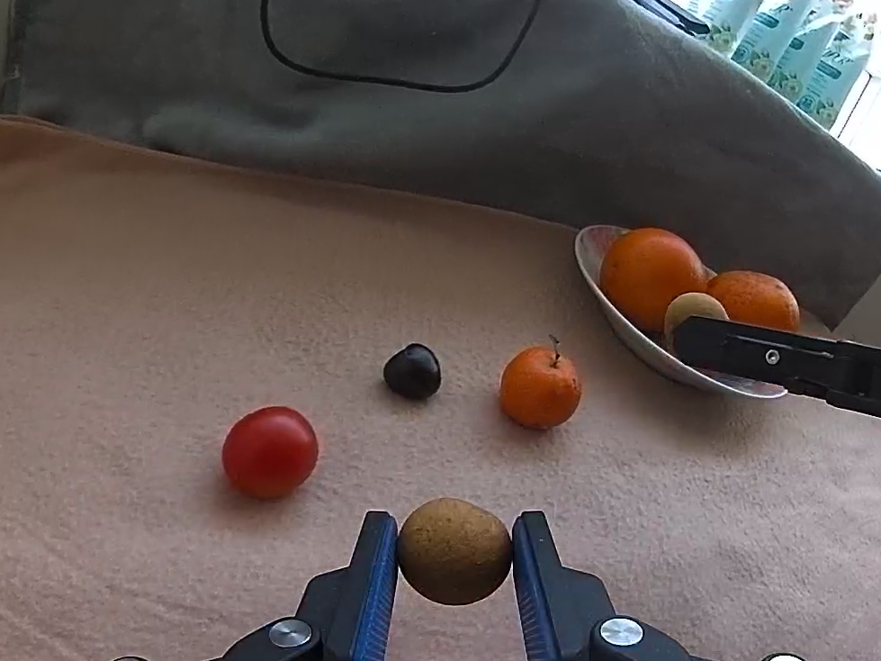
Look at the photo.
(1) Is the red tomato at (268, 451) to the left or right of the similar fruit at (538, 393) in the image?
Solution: left
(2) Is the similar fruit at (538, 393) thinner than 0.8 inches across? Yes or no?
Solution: no
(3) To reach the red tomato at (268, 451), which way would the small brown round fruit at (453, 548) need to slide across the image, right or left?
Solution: left
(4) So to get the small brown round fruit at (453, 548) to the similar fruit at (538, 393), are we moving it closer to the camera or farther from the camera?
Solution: farther
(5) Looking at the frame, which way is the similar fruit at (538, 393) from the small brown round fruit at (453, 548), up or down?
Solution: up
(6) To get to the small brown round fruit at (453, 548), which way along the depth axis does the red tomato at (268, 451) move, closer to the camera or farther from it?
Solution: closer
